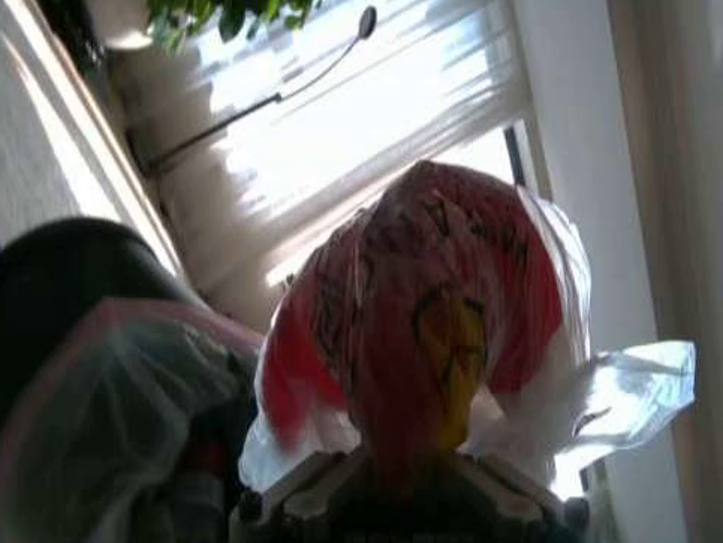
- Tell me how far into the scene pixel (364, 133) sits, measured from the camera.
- 305 centimeters
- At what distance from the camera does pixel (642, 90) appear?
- 236 centimeters
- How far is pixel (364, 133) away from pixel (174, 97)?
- 111 centimeters
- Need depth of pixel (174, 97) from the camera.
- 273 centimeters
